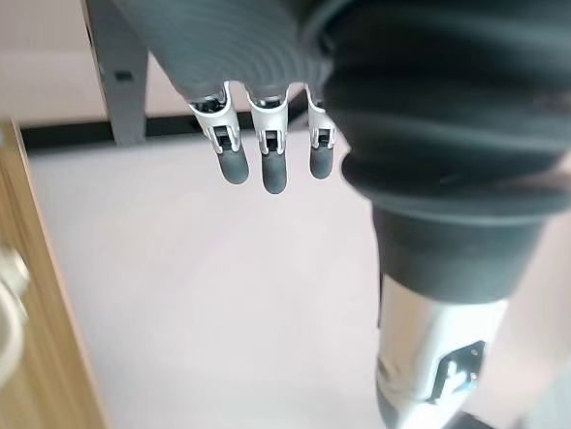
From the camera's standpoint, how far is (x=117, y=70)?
13.5 centimetres

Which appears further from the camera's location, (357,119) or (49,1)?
(49,1)

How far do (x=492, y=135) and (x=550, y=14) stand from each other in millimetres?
17

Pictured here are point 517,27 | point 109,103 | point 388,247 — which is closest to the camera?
point 517,27

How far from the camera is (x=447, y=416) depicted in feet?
0.296

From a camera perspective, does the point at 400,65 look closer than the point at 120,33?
Yes

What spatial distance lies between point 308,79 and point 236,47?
18 millimetres

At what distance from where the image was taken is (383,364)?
3.34 inches

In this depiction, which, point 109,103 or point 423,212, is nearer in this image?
point 423,212

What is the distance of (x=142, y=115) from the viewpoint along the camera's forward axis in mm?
191

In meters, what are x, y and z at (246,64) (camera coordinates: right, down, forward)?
(-0.009, -0.035, 0.071)

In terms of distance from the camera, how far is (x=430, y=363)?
0.073 metres

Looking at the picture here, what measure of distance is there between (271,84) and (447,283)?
63 mm

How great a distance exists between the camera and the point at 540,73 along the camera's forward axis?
44 mm

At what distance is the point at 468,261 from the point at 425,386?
0.148ft

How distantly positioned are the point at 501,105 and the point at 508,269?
31mm

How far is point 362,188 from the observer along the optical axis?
0.063m

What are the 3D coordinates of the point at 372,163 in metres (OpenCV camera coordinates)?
(0.018, -0.010, 0.060)

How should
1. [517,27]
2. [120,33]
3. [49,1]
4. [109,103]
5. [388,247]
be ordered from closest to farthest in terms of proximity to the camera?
[517,27] → [388,247] → [120,33] → [109,103] → [49,1]

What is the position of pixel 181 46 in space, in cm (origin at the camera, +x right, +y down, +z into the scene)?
(-2.3, -3.7, 6.7)

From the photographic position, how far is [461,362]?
0.230ft

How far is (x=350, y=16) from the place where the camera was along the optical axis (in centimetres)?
5.0

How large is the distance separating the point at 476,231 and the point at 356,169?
26mm
